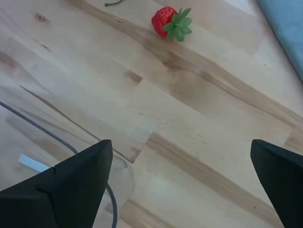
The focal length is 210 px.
Q1. Robot, how far forward along the approach axis is the strawberry located at [169, 23] from your fingertips? Answer in a sentence.
A1. Ignoring sideways offset, the strawberry located at [169, 23] is ahead of the fingertips along the tool axis by 14.1cm.

Q2. The strawberry located at [169, 23] — how much sideways and how much up or down to line up? Answer in a sentence.
A2. To center the strawberry located at [169, 23] on the tool axis, the gripper moves 1.0cm left and 6.9cm up.

